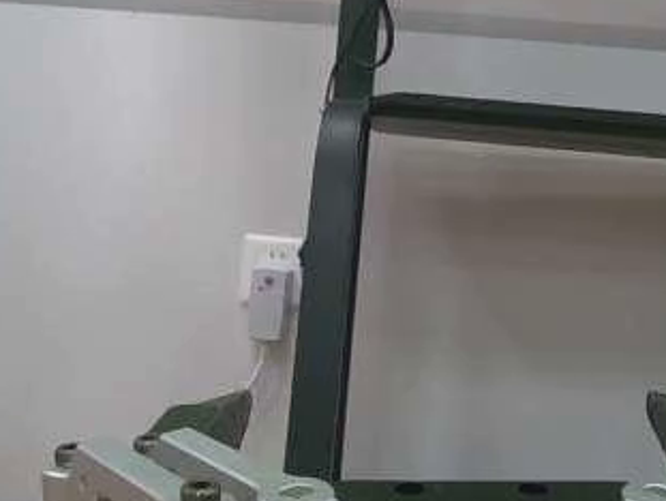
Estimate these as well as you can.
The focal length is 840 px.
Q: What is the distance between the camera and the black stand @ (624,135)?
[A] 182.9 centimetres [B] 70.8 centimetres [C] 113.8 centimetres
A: B
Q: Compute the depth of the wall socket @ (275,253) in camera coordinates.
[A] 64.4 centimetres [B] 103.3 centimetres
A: B
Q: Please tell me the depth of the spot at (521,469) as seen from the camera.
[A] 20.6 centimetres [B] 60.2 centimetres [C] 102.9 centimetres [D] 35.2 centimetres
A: C
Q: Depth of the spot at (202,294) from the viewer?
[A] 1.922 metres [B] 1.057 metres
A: B
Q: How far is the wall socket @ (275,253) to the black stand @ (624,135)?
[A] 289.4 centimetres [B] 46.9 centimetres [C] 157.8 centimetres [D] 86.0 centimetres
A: B
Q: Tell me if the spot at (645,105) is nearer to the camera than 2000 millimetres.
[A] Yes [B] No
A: A
